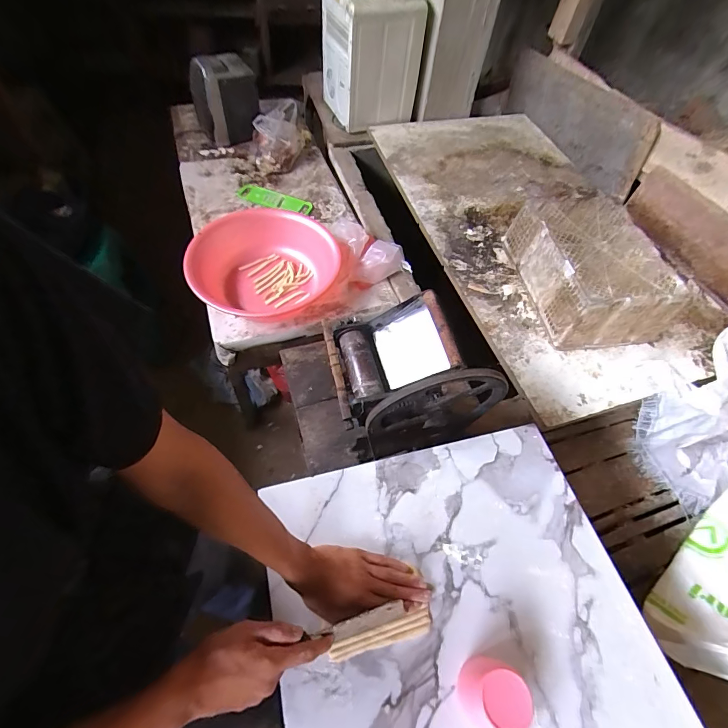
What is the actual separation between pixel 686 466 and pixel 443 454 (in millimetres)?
895

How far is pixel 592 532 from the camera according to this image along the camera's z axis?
59.8cm

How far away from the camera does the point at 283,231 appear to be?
1175mm

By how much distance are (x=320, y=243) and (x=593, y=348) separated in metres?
0.838

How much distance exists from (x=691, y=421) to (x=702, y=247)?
0.643 m

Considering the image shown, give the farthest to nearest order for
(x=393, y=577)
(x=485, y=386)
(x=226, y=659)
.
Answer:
(x=485, y=386) > (x=393, y=577) > (x=226, y=659)

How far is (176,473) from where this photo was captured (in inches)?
13.51

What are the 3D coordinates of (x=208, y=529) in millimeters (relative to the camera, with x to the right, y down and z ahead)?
(-167, 178, 411)

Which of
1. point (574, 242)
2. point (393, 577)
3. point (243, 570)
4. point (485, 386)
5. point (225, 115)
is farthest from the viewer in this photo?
point (225, 115)

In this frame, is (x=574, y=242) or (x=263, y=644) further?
(x=574, y=242)

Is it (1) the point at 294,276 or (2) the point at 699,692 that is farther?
(1) the point at 294,276

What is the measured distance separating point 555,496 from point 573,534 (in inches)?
2.29

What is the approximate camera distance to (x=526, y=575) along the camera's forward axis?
0.556 m

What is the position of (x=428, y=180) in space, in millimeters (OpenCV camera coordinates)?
(239, -681, 1421)

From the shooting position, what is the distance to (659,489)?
103.5cm

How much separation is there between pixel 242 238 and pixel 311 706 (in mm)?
1170

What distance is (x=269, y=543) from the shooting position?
1.446 feet

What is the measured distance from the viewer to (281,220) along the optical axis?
3.846ft

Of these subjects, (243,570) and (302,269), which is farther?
(302,269)

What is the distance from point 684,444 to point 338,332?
1050 mm

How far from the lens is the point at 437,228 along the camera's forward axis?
1.299 m

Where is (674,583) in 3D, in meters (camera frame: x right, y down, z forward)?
(0.652, 0.461, 0.803)

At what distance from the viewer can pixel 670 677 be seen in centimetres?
51.1
